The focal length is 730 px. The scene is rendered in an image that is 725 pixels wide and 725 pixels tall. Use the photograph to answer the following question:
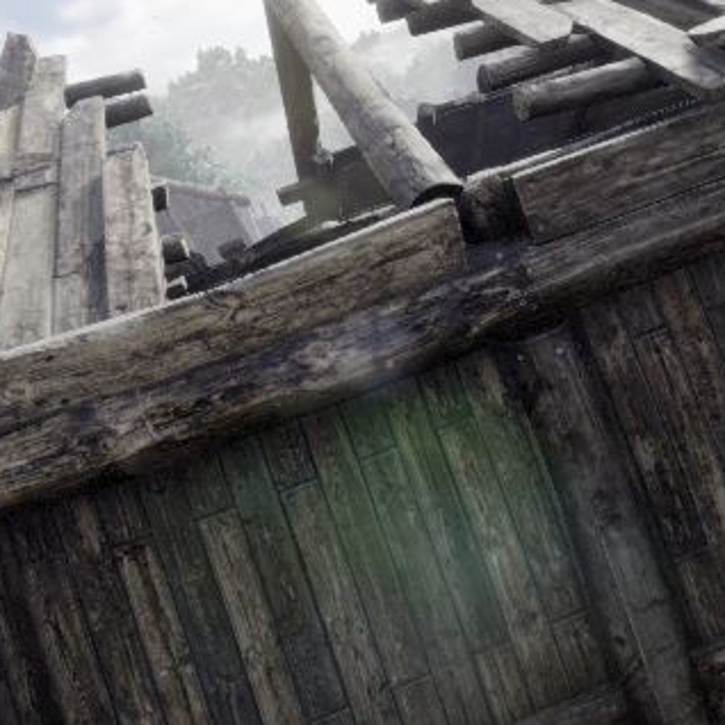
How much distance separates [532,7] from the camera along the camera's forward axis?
18.2 ft

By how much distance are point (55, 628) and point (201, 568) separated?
0.82 m

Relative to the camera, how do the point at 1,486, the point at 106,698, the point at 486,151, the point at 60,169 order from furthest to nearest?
1. the point at 486,151
2. the point at 60,169
3. the point at 106,698
4. the point at 1,486

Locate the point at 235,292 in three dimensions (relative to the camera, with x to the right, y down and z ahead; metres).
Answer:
(-0.70, -0.40, 3.96)

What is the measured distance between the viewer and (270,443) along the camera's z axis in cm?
413

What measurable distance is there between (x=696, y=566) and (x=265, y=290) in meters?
2.94

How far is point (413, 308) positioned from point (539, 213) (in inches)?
36.0

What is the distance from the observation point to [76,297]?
513cm

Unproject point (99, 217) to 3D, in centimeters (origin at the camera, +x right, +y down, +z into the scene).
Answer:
(-212, -118, 566)

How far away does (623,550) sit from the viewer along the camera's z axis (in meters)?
4.25

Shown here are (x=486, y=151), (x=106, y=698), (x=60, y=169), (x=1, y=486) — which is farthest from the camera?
(x=486, y=151)

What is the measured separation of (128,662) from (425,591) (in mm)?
1663

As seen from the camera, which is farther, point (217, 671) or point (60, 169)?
point (60, 169)

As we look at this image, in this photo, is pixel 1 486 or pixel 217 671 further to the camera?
pixel 217 671

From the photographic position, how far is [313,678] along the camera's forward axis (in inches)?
169

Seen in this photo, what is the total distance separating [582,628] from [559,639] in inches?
5.7

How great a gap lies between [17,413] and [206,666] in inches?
67.9

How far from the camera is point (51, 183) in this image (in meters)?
6.06

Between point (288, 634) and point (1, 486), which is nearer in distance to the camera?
point (1, 486)

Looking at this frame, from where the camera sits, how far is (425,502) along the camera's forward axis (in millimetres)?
4252

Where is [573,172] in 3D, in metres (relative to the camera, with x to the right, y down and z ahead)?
(1.20, -1.10, 4.11)

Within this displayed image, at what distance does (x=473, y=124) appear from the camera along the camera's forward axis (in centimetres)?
1132

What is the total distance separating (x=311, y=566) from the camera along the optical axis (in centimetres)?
422
